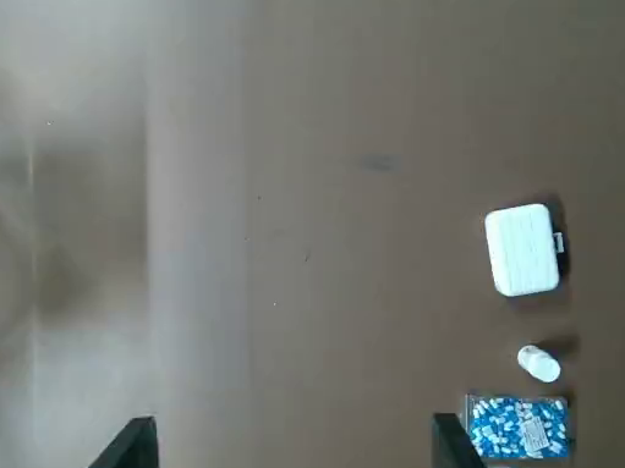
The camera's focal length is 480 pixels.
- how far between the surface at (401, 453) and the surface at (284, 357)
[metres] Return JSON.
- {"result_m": 0.20}
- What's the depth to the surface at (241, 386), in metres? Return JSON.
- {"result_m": 0.63}
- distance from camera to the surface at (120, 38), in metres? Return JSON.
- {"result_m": 0.64}
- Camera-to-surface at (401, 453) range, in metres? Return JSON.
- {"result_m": 0.62}
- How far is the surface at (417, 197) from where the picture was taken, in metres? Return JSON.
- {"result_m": 0.61}
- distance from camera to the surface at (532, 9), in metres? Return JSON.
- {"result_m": 0.60}
